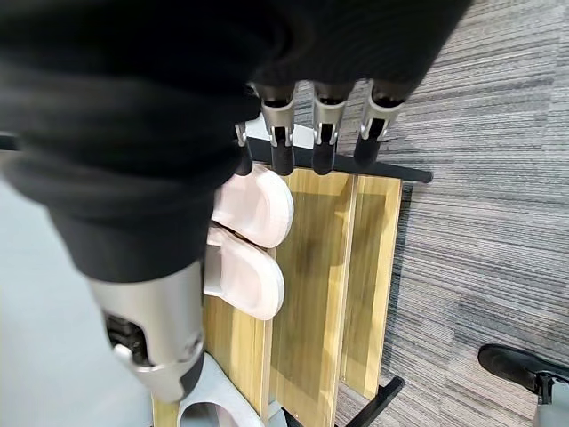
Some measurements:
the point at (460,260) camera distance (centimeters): 58
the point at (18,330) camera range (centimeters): 37
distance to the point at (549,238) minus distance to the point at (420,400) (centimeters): -18
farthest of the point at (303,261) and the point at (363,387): point at (363,387)
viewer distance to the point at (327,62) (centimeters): 6
